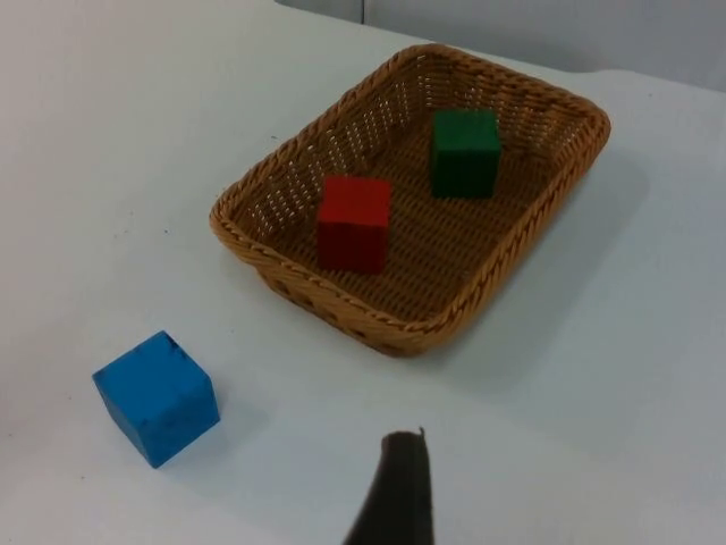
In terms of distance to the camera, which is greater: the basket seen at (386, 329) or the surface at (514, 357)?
the surface at (514, 357)
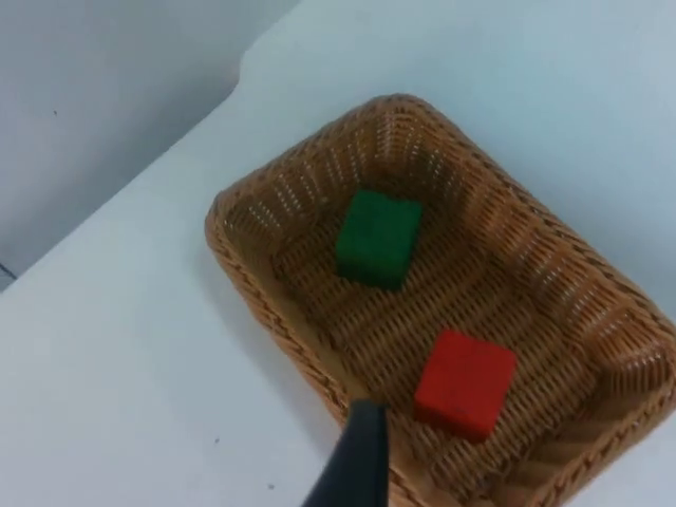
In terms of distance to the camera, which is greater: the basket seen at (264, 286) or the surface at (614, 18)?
the surface at (614, 18)
